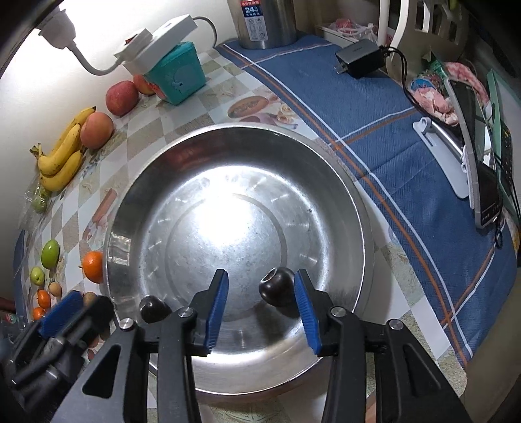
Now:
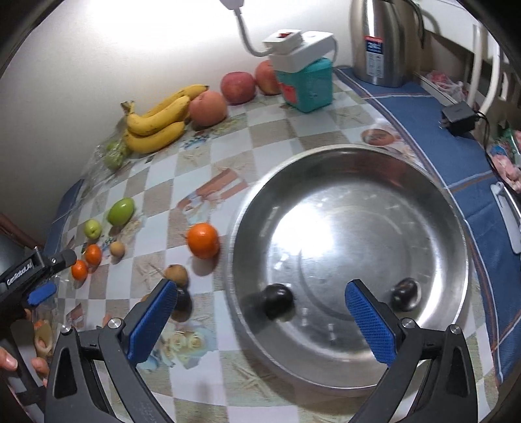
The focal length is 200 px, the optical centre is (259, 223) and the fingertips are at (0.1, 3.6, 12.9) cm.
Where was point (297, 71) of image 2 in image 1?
[150, 69]
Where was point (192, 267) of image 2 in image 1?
[101, 292]
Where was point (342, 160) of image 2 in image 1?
[197, 148]
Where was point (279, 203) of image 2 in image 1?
[144, 212]
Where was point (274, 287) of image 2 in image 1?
[145, 300]
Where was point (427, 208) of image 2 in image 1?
[302, 175]
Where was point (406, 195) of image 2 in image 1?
[275, 166]
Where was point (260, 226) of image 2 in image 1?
[131, 241]
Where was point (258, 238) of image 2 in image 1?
[131, 252]
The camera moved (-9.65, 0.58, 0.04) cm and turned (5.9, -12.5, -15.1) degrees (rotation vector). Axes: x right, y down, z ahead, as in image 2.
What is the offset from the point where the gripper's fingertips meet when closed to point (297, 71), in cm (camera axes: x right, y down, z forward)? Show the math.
In image 1: (150, 69)
Lens distortion: too large to triangulate
Estimated depth ≈ 21.0 cm
Right of the camera ≈ 5.2 cm
Down from the camera ≈ -20.7 cm
From the fingertips = (right, down, depth) − fingertips = (5.2, -20.7, 21.0) − (0.1, 3.6, 12.9) = (5.1, -24.3, 8.1) cm
Would closing now pinch that exact spot? no
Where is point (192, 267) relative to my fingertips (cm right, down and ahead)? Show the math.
In image 1: (101, 292)
Lens distortion: too large to triangulate
Estimated depth ≈ 21.1 cm
Right of the camera ≈ -7.5 cm
Down from the camera ≈ 4.9 cm
From the fingertips = (right, down, depth) − fingertips = (-7.5, 4.9, 21.1) − (0.1, 3.6, 12.9) = (-7.6, 1.3, 8.2) cm
Would closing now pinch that exact spot? no
